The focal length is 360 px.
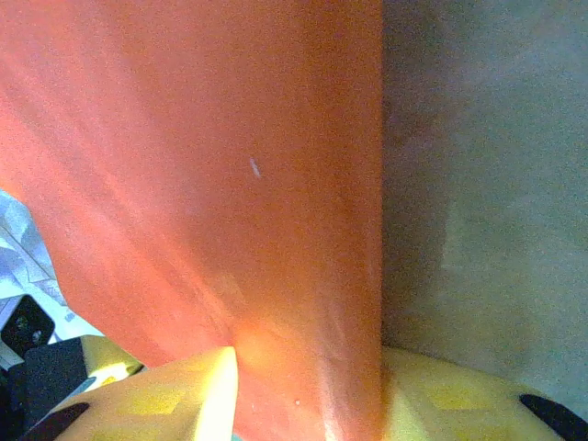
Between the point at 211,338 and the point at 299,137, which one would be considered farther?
the point at 211,338

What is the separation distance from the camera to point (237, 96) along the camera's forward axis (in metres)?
0.063

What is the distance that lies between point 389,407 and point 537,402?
0.028 m

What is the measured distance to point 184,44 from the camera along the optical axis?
0.065m

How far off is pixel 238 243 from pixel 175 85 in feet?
0.116

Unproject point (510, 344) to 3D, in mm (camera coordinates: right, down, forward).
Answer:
(38, 22, 63)

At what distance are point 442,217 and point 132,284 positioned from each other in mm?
106

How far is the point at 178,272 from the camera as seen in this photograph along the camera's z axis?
10.2 cm

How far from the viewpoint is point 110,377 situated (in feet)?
0.688

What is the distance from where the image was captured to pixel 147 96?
0.252ft

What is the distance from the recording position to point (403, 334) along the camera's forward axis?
0.079m

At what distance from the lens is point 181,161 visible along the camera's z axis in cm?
8.0

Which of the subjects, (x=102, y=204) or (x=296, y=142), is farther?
(x=102, y=204)

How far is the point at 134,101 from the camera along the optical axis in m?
0.080

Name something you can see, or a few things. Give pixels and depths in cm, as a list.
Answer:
- paper (230,139): 6.9 cm

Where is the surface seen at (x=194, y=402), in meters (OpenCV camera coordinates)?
(-0.018, 0.033, 0.064)

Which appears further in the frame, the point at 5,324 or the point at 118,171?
the point at 5,324

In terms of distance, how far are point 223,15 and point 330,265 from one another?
0.047 meters
